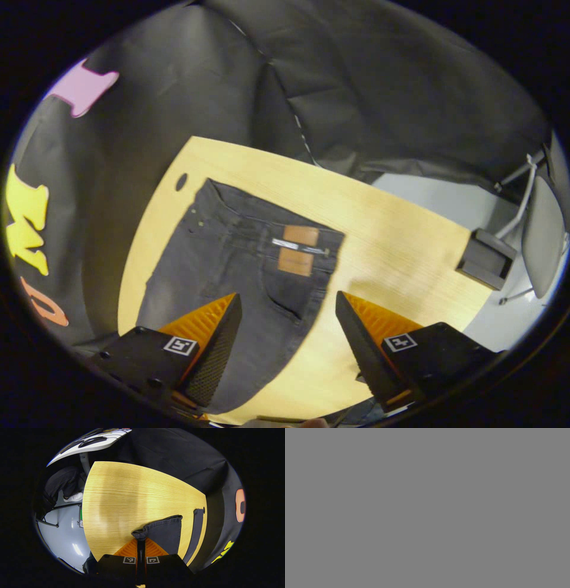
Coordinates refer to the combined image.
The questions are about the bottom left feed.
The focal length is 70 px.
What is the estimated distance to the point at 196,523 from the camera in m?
0.302

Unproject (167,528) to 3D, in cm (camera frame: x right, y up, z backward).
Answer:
(7.1, -6.2, -18.5)

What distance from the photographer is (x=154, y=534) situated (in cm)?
16.6

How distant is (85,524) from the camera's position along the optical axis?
0.332ft

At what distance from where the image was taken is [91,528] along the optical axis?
10.7cm

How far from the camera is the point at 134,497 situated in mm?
151

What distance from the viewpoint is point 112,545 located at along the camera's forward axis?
0.405 feet

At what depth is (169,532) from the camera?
0.621ft

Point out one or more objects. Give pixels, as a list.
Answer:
- white shoe (73, 497)

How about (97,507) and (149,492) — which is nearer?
(97,507)

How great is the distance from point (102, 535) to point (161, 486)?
20.1 cm

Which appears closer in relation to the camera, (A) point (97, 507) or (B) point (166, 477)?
(A) point (97, 507)

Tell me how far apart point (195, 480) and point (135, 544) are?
809mm

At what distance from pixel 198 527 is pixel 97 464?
1.809 feet

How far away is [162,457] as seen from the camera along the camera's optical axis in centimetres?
49.6

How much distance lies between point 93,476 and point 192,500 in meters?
0.387

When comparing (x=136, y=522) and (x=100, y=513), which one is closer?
(x=100, y=513)

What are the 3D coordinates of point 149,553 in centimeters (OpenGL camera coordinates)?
(1.0, -7.4, -8.5)
